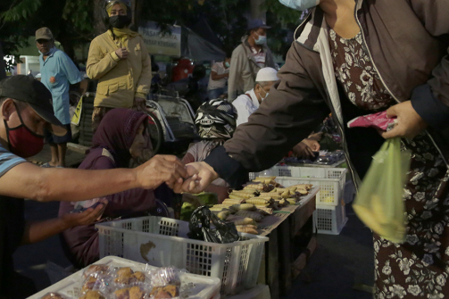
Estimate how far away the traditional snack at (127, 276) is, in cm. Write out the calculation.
Edges: (114, 277), (145, 277)
Physical size: about 12.7 cm
Apparent size = 145 - 114 = 31 px
Focal length: about 540 px
Depth = focal length * physical size / apparent size = 540 * 12.7 / 31 = 221.2 cm
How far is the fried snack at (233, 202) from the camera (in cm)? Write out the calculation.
Edges: (222, 202), (244, 202)
Physical size: about 17.4 cm
Apparent size = 244 - 222 = 22 px
Depth = focal length * physical size / apparent size = 540 * 17.4 / 22 = 427.1 cm
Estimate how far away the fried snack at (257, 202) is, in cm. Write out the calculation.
Edges: (245, 199), (272, 202)
Physical size: about 19.7 cm
Apparent size = sqrt((272 - 245)^2 + (202 - 199)^2) = 27 px
Depth = focal length * physical size / apparent size = 540 * 19.7 / 27 = 394.0 cm
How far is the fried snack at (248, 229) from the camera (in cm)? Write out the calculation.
Edges: (236, 227), (257, 230)
Physical size: about 12.4 cm
Apparent size = sqrt((257 - 236)^2 + (230 - 227)^2) = 21 px
Depth = focal length * physical size / apparent size = 540 * 12.4 / 21 = 318.9 cm
